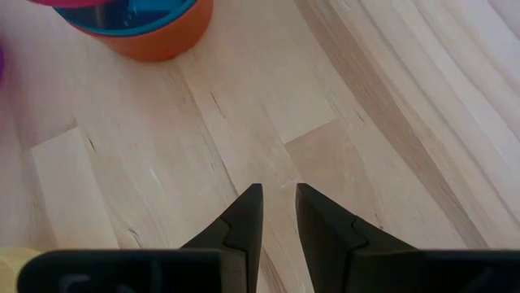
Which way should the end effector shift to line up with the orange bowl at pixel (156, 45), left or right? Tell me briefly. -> Left.
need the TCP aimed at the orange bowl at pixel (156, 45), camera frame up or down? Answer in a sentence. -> Go up to aim at the orange bowl at pixel (156, 45).
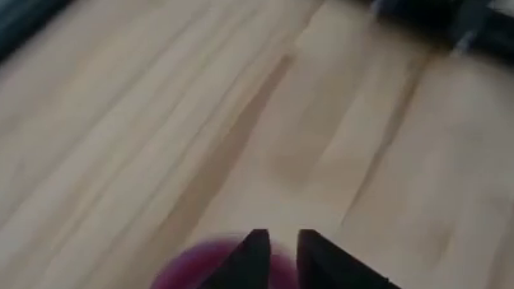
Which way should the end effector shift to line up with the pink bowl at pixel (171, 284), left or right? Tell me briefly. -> Left.
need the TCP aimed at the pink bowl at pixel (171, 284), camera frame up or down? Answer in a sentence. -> Go down to aim at the pink bowl at pixel (171, 284).
